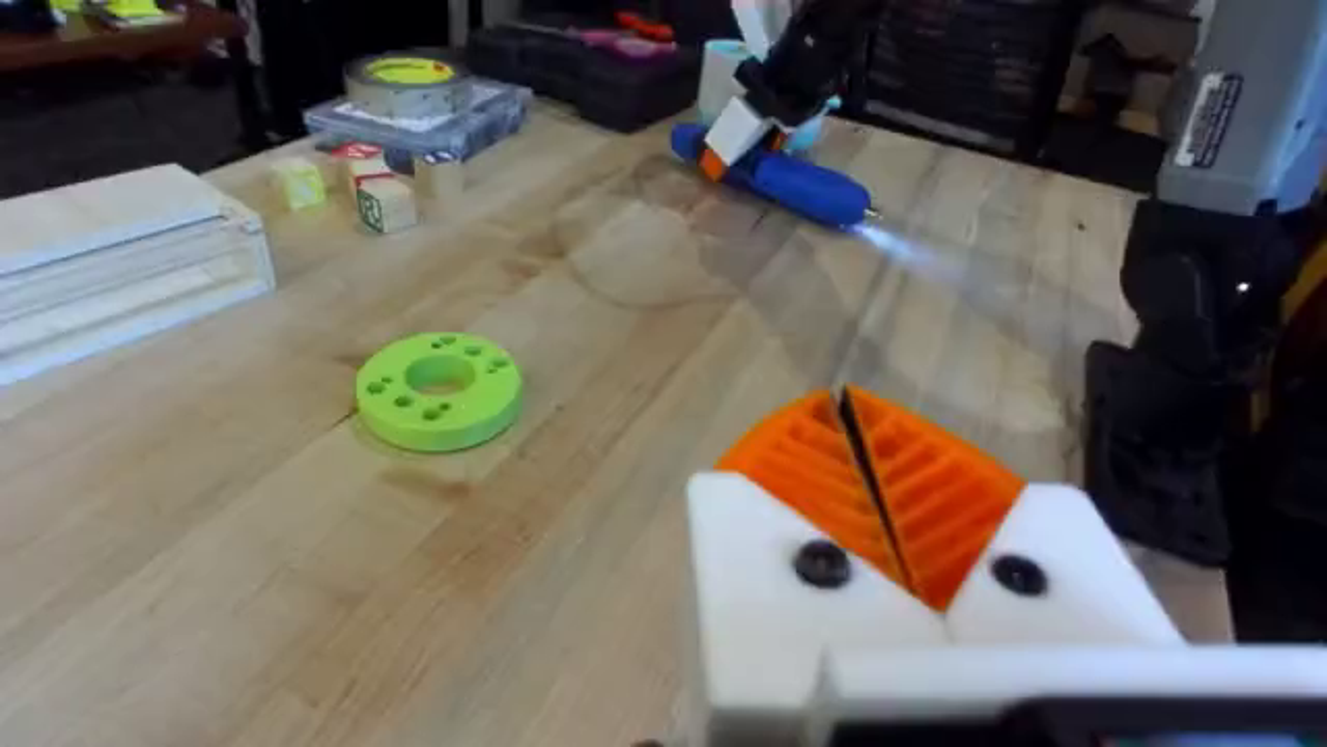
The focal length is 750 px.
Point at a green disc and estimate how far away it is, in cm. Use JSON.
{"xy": [440, 380], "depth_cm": 43.5}
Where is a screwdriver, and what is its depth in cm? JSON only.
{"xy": [809, 187], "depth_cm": 65.8}
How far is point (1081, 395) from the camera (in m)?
0.508
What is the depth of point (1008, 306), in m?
0.595
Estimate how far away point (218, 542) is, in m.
0.340
